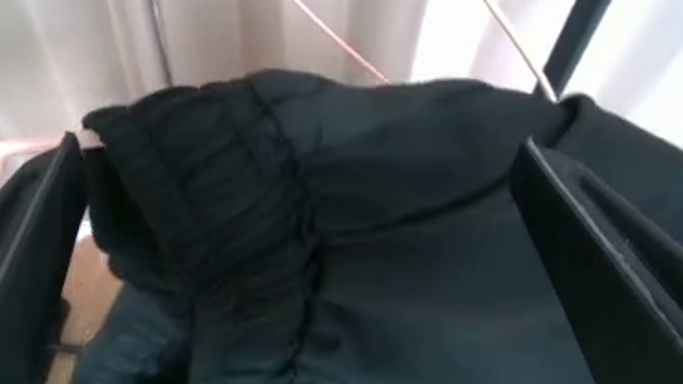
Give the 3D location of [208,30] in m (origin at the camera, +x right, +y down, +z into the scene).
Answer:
(-0.223, -0.268, 0.957)

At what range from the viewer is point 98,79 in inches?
40.76

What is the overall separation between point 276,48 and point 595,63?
0.51 m

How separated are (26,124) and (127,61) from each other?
0.30m

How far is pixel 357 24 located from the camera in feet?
3.11

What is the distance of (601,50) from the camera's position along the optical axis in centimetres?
96.9

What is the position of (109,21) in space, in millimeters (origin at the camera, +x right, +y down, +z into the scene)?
(-389, -286, 938)

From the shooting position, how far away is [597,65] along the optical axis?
99.6 centimetres

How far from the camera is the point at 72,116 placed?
1.09m

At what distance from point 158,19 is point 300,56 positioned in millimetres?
240

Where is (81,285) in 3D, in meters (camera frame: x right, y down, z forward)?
(-0.640, 0.231, 1.373)

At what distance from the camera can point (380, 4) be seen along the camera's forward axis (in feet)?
2.98

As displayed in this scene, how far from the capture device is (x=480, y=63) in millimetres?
1031

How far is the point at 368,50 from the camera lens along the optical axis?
3.233 ft

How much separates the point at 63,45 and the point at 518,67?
0.76 metres

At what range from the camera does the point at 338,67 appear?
40.06 inches
